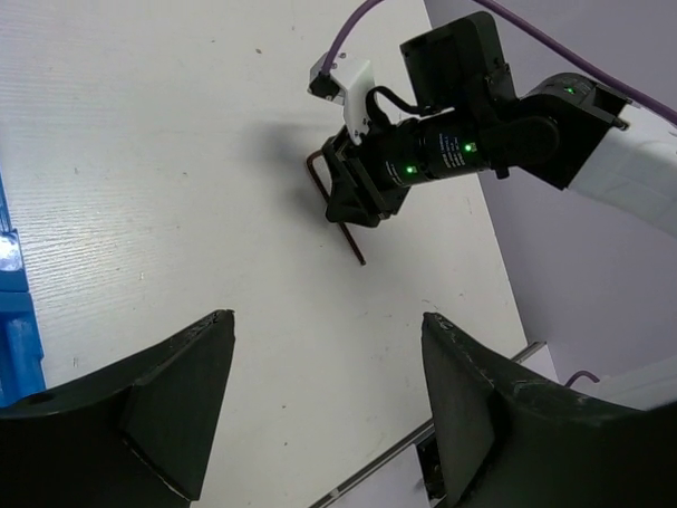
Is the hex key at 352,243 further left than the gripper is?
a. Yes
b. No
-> b
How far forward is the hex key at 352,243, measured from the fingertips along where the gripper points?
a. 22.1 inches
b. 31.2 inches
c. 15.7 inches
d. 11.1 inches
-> d
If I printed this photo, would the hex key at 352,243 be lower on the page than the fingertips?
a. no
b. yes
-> a
